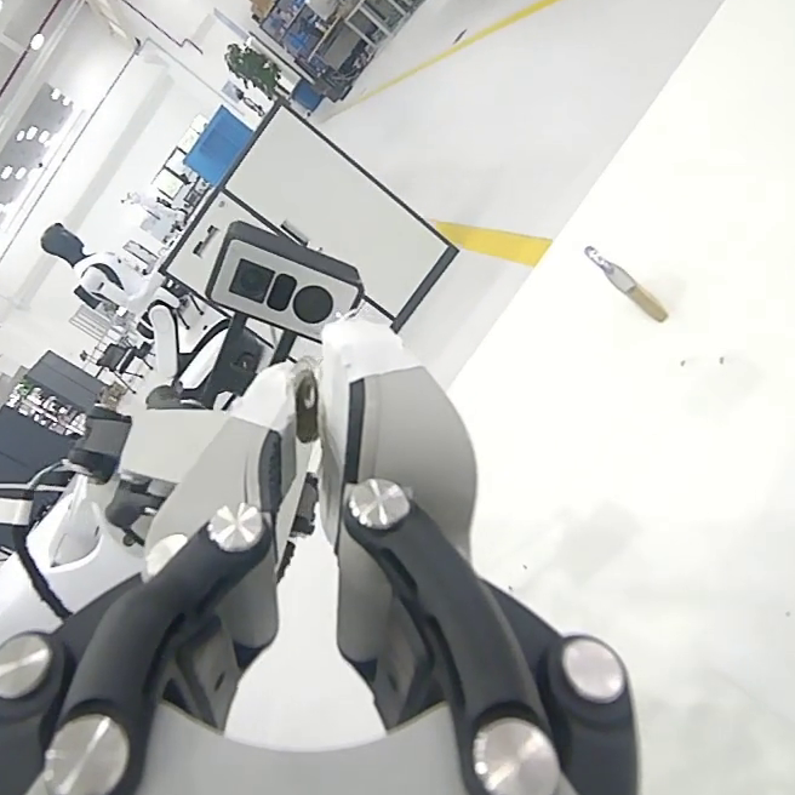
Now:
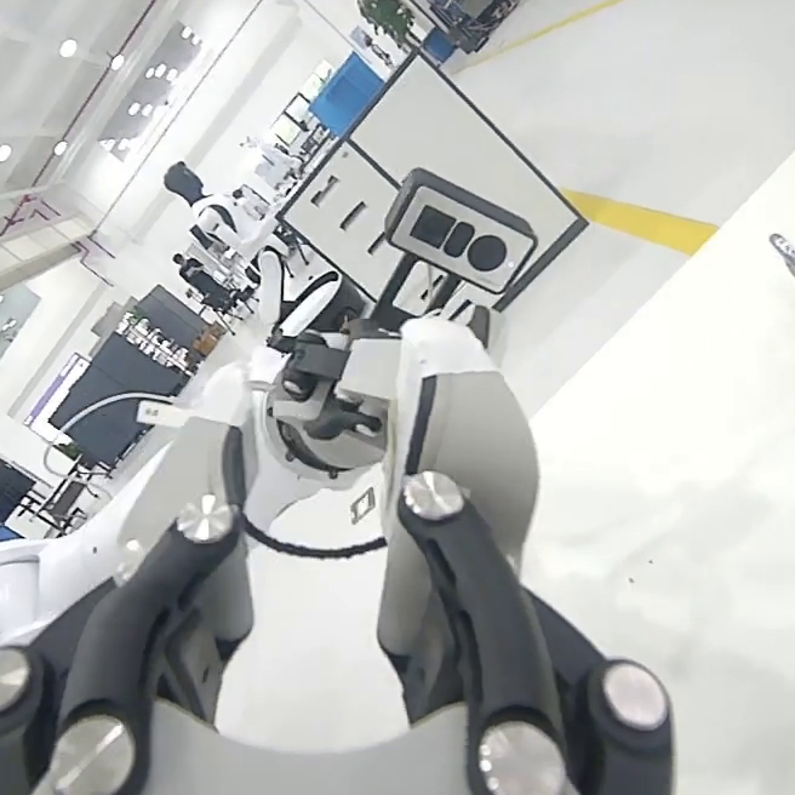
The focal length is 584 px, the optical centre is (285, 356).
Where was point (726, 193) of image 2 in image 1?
[568, 212]
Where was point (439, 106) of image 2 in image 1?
[309, 152]
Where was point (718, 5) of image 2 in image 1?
[542, 46]
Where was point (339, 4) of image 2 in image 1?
[208, 61]
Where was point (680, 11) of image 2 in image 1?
[511, 53]
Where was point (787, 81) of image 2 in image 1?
[607, 108]
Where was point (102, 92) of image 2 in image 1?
out of view
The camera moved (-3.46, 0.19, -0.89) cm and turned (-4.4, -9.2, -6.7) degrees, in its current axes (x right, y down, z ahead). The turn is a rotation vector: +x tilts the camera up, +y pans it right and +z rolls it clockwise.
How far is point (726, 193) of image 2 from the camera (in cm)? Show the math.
In image 1: (568, 212)
Lens distortion: too large to triangulate
Estimated depth ≈ 149.8 cm
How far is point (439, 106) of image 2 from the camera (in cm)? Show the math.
In image 1: (309, 152)
Lens distortion: small
Without the rotation = (309, 152) rotated by (4.4, 9.2, 6.7) degrees = (434, 105)
Parallax in x = 434 − 439 = -5 px, too small to triangulate
Estimated depth ≈ 183.4 cm
